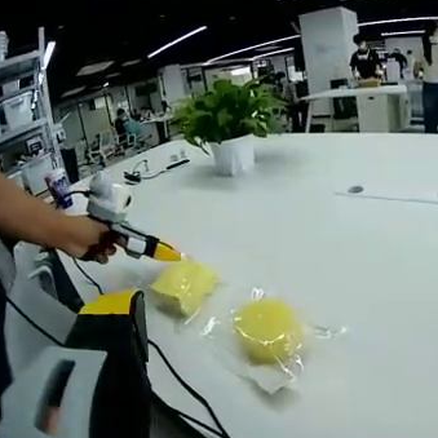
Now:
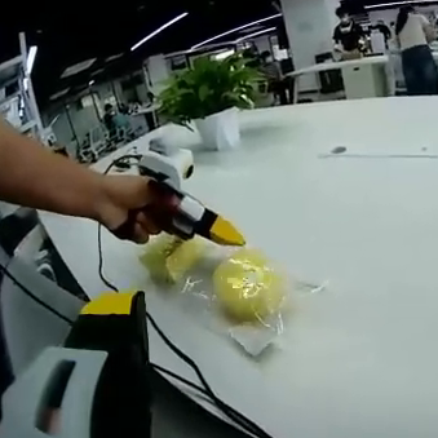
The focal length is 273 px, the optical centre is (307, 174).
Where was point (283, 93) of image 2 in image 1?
[296, 116]
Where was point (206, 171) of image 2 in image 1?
[218, 196]
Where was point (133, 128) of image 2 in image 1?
[144, 136]
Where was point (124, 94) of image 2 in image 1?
[137, 101]
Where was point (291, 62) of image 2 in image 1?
[306, 85]
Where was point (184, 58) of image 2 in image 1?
[199, 71]
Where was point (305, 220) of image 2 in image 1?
[321, 264]
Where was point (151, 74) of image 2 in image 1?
[166, 83]
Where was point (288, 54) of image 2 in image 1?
[304, 77]
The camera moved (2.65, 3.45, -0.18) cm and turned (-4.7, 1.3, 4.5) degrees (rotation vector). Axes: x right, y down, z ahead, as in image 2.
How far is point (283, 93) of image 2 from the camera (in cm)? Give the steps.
In image 1: (296, 116)
Lens distortion: small
Without the rotation = (296, 116) rotated by (4.7, -1.3, -4.5) degrees = (284, 93)
Parallax in x = 284 - 283 = 1 px, too small to triangulate
Depth by eye: about 486.0 cm
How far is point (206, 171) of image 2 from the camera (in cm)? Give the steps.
In image 1: (218, 196)
Lens distortion: too large to triangulate
Depth by eye: about 74.7 cm
